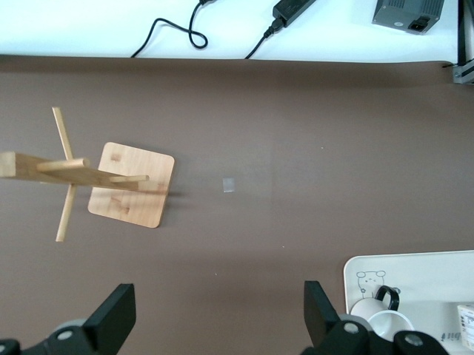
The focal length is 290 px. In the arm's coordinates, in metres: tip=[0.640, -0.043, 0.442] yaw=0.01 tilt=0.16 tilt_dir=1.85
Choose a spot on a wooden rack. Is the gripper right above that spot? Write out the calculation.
Wooden rack: at (103, 181)
Going straight down, the gripper lands at: (244, 223)
Gap right in the image ≈ -0.227 m
Gap up in the image ≈ 0.084 m
Image right, in the arm's axes = (cos(yaw), sin(yaw)) = (cos(0.01), sin(0.01)) = (1.000, 0.010)
Image up, in the arm's axes = (-sin(yaw), cos(yaw)) = (-0.010, 1.000)
Move = gap right · image right + gap up · image up = -0.227 · (1.000, 0.010) + 0.084 · (-0.010, 1.000) = (-0.228, 0.082) m
Target = tip + move = (0.640, -0.043) + (-0.228, 0.082) = (0.412, 0.039) m
Distance to move = √((-0.228)² + 0.082²) = 0.242 m
Lined up (within 0.02 m)? 0.242 ≥ 0.02, so no
